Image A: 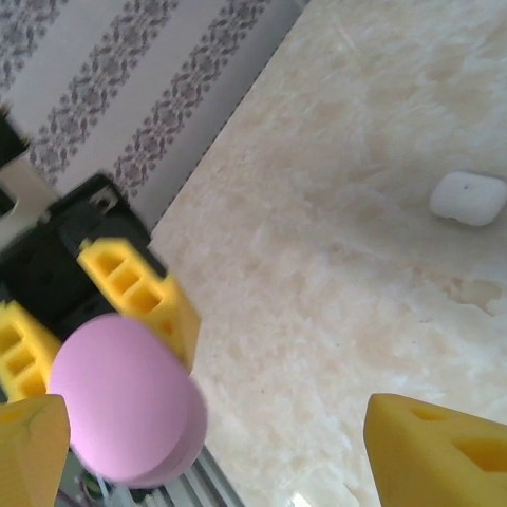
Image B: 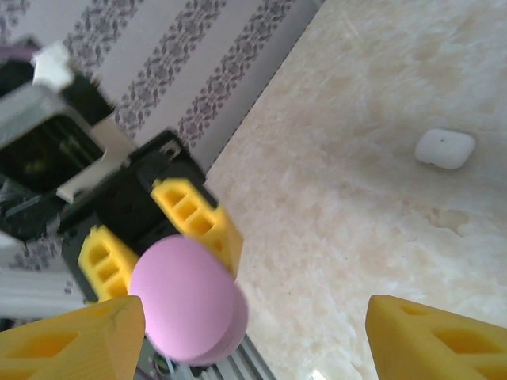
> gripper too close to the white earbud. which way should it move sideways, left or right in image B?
left
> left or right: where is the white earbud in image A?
right
